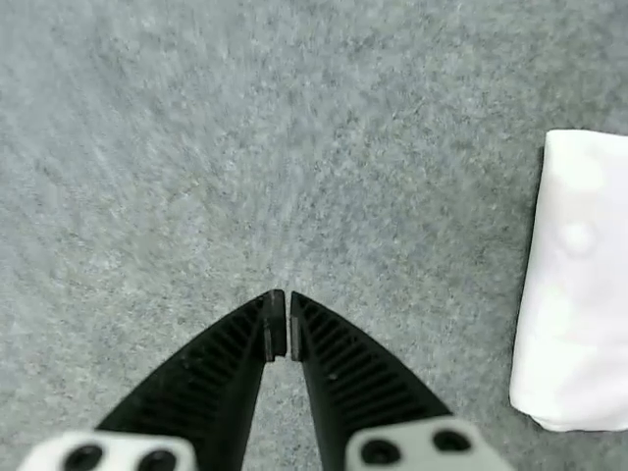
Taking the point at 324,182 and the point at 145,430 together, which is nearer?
the point at 145,430

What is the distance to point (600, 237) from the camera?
228mm

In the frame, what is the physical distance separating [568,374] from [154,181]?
23.5cm

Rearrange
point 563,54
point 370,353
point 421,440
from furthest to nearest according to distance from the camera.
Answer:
point 563,54 > point 370,353 > point 421,440

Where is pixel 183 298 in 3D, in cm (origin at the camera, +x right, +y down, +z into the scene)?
(-6.2, 3.7, 23.5)

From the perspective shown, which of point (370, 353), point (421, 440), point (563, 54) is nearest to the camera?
point (421, 440)

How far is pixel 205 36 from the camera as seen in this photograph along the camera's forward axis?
21.2 centimetres

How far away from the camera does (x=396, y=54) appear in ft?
0.697

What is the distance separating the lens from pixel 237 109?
218mm

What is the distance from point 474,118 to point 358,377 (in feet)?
0.548

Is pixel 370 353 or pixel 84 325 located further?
pixel 84 325

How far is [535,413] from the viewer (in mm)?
234

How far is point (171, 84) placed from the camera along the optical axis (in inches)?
8.50

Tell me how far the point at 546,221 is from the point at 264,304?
0.555 ft

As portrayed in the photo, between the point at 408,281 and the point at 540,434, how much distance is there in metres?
0.118

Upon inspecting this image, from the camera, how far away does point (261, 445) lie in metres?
0.248

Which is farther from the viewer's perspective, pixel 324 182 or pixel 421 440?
pixel 324 182

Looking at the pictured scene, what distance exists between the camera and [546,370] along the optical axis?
0.772 feet

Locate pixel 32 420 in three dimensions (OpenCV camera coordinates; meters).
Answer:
(-0.151, 0.107, 0.250)

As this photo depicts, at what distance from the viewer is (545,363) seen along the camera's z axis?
0.236 m

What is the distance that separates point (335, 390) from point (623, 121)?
21.5cm

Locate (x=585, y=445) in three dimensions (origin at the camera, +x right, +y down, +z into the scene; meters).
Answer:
(0.160, 0.122, 0.251)

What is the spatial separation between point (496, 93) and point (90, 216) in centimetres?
20.9
